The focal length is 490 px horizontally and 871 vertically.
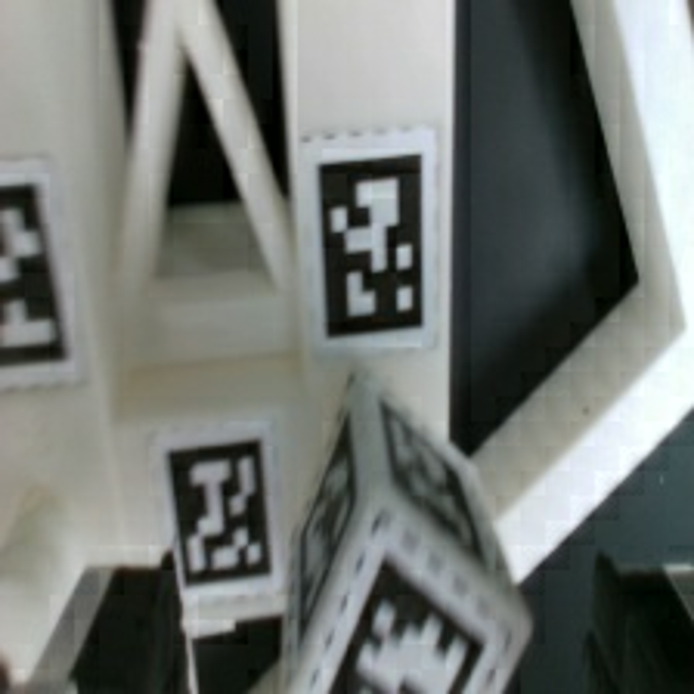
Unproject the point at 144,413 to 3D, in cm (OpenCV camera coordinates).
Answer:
(-4.5, 0.9, 10.7)

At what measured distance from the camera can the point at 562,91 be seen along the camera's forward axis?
0.190m

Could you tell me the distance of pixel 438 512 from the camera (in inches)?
3.33

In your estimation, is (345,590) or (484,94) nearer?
(345,590)

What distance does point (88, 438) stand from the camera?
106 millimetres

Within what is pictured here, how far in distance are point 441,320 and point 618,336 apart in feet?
0.417

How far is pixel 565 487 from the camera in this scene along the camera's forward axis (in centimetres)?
19.5

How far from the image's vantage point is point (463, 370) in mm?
216

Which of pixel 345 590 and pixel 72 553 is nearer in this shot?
pixel 345 590

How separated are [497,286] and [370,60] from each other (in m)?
0.132

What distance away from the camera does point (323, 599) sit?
8.2 cm

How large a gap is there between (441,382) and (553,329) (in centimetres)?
12.7

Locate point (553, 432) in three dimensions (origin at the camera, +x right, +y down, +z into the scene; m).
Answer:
(0.079, 0.020, 0.194)

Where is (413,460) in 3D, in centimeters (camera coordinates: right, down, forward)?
(1.2, 1.2, 9.1)

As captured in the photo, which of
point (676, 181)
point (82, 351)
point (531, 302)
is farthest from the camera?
point (531, 302)

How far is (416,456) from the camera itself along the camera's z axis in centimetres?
9.3

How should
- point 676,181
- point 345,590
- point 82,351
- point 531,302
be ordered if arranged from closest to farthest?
1. point 345,590
2. point 82,351
3. point 676,181
4. point 531,302

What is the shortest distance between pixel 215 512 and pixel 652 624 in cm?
8.6

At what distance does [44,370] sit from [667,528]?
0.263 m

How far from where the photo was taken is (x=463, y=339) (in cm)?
21.3

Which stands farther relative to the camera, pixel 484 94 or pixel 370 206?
pixel 484 94

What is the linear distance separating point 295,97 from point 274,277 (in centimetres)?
2.6

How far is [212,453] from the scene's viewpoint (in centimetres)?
10.9
